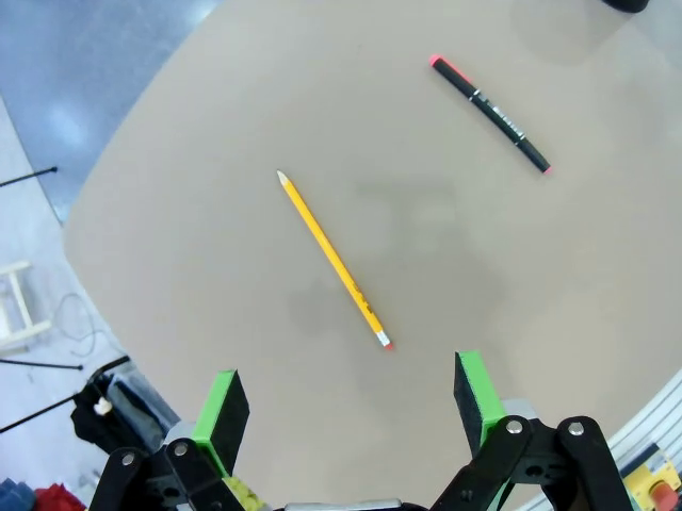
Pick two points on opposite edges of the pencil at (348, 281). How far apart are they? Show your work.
Real size ≈ 18.5 cm
Edges: (279, 171), (390, 348)
Apparent size = √((390 − 279)² + (348 − 171)²) = 209 px
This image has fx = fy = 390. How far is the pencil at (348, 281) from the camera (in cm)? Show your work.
Depth = focal length × real size / apparent size = 390 × 18.5 / 209 = 34.5 cm
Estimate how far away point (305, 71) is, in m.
0.323
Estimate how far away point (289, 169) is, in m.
0.337
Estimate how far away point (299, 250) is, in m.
0.342
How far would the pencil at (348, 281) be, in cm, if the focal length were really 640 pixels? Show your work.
Depth = focal length × real size / apparent size = 640 × 18.5 / 209 = 56.7 cm
